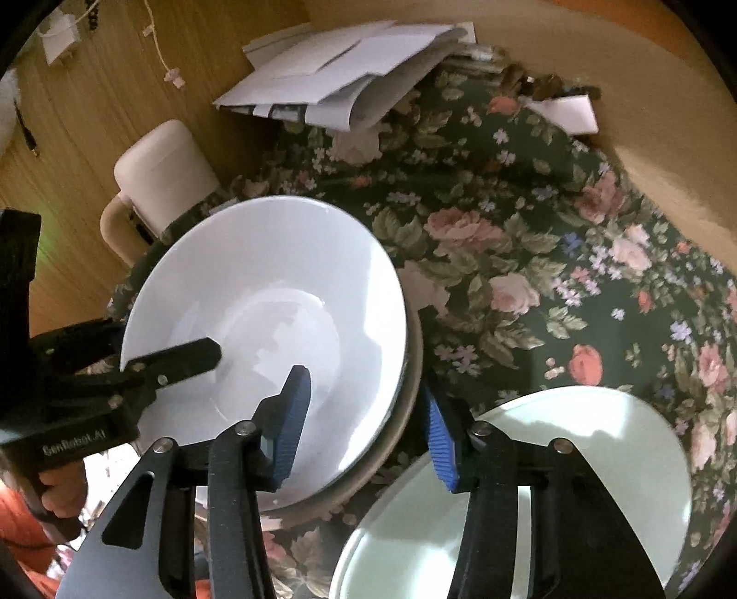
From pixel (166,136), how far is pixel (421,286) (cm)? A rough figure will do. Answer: 23 cm
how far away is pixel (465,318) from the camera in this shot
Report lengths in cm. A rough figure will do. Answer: 17 cm
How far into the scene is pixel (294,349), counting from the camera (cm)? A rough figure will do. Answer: 15 cm
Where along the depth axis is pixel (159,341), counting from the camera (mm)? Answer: 131 mm
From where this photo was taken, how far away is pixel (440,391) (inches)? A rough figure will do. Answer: 4 in
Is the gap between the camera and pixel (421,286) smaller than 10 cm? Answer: no
